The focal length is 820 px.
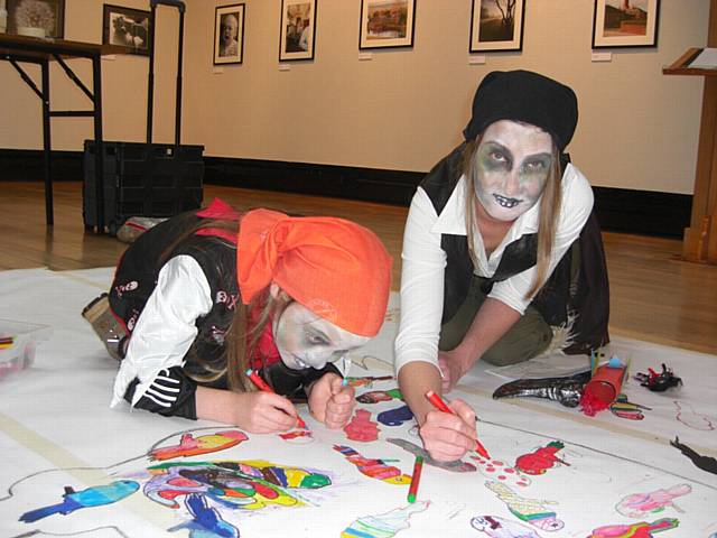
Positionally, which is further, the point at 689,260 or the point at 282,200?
the point at 282,200

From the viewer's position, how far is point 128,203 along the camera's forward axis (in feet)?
12.8

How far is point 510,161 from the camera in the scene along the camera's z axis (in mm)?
1336

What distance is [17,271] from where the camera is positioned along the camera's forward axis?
2.59 metres

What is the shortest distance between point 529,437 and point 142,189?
2.92 metres

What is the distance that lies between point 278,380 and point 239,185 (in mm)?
6796

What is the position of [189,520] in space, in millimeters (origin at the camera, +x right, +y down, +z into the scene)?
(-205, 306, 998)

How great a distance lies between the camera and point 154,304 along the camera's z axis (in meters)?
1.21

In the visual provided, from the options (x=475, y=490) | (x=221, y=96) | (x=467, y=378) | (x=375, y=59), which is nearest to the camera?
(x=475, y=490)

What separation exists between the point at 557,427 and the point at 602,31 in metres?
4.21

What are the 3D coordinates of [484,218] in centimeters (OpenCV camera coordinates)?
(23, -9, 148)

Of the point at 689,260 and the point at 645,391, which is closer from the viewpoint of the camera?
the point at 645,391

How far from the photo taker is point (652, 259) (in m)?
4.09

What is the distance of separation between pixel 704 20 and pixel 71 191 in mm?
4602

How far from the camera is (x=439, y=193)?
1503mm

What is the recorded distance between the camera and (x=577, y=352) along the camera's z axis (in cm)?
202

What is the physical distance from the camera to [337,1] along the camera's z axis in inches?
267

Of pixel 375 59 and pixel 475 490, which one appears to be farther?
pixel 375 59

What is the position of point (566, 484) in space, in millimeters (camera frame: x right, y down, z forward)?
(308, 319, 1213)

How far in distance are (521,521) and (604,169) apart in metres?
4.47

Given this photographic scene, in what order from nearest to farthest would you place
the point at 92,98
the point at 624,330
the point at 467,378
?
the point at 467,378
the point at 624,330
the point at 92,98

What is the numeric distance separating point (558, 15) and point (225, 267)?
15.2 feet

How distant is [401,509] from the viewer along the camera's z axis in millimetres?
1078
